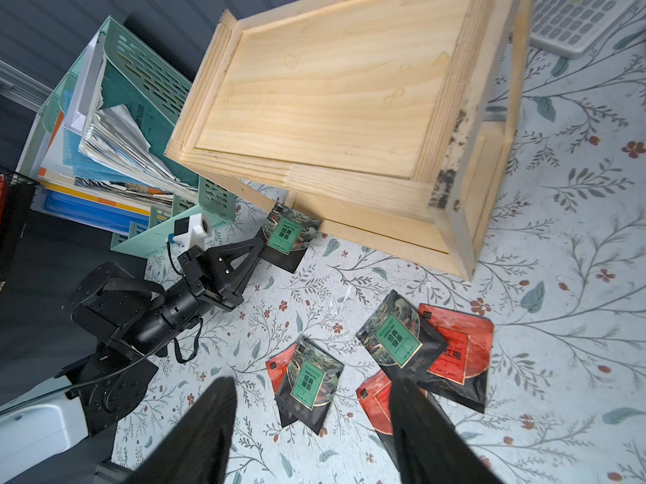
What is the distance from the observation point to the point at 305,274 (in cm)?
44.6

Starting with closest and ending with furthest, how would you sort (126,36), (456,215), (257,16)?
(456,215), (257,16), (126,36)

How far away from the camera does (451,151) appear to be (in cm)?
13.9

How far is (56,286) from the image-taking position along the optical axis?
56.7 centimetres

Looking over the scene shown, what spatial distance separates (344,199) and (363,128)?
50mm

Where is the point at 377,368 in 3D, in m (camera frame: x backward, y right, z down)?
(-0.355, 0.069, 0.152)

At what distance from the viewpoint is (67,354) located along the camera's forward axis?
563 mm

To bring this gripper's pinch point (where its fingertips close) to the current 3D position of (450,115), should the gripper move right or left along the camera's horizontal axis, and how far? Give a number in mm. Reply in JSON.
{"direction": "right", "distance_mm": 71}

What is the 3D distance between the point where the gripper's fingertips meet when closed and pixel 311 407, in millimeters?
328

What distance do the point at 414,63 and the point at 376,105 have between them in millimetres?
34

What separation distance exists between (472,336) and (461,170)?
234 mm

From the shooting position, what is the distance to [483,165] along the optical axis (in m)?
0.33

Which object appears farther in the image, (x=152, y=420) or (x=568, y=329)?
(x=152, y=420)

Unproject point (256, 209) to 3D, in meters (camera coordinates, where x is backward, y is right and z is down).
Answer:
(-0.549, -0.138, -0.063)

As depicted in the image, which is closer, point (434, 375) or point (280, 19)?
point (280, 19)

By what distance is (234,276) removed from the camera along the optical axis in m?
0.36

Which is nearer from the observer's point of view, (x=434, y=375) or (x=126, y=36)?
(x=434, y=375)

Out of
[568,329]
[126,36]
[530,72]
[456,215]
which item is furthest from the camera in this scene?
[126,36]

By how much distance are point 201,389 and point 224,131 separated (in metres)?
0.44

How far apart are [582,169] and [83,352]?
91.1 cm

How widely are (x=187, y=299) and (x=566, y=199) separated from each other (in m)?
0.46

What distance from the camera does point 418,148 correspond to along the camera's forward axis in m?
0.16

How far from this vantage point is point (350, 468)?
0.34 m

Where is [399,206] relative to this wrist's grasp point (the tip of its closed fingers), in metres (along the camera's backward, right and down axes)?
(-0.063, 0.047, -0.068)

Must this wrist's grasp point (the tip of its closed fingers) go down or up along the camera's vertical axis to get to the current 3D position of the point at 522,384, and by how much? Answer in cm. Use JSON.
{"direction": "down", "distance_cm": 8.3}

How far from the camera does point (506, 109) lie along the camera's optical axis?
1.160 feet

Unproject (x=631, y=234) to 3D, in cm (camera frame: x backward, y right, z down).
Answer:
(-26.8, 29.4, -0.7)
